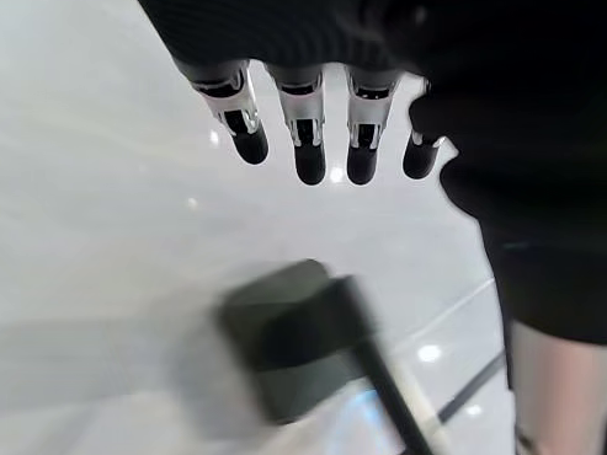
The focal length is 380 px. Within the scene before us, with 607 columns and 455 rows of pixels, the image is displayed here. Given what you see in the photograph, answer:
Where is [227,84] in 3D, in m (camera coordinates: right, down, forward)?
(-0.021, -0.041, 0.114)

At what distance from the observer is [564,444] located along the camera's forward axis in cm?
8.8

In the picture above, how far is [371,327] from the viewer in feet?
0.478

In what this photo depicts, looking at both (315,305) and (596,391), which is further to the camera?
(315,305)

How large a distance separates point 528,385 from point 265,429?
0.358 feet

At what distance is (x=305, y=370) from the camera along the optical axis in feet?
0.554

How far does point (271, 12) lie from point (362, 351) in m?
0.116

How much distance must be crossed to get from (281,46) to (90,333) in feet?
0.415

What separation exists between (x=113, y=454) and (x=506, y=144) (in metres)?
0.154

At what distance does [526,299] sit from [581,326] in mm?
11

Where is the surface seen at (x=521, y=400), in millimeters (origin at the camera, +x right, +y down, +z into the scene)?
(55, 44, 92)

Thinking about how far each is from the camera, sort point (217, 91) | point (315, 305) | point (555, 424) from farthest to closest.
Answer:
point (315, 305)
point (217, 91)
point (555, 424)

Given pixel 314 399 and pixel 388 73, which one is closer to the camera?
pixel 388 73

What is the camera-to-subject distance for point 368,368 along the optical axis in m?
0.144

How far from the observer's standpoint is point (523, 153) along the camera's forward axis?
5.4cm

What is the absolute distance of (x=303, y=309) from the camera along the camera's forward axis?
16.5cm

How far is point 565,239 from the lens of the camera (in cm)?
5.9

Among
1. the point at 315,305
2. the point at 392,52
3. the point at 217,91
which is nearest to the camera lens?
the point at 392,52

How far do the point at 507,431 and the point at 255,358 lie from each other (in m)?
0.155

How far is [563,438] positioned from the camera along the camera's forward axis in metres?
0.088

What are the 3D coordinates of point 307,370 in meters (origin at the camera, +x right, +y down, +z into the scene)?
(0.002, 0.063, 0.169)

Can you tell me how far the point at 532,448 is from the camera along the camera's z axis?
0.097 m

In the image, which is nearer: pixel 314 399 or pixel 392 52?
pixel 392 52
